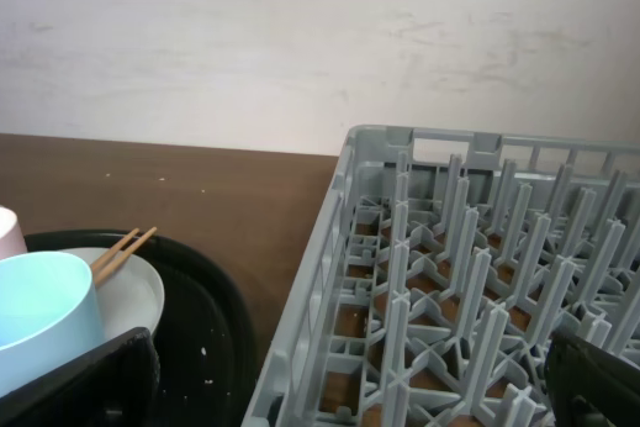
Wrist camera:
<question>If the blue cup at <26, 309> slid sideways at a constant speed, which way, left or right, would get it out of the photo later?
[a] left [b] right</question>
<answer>[b] right</answer>
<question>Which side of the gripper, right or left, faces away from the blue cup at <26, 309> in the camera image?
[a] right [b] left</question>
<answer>[a] right</answer>
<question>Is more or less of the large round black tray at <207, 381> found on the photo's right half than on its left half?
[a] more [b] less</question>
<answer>[b] less</answer>
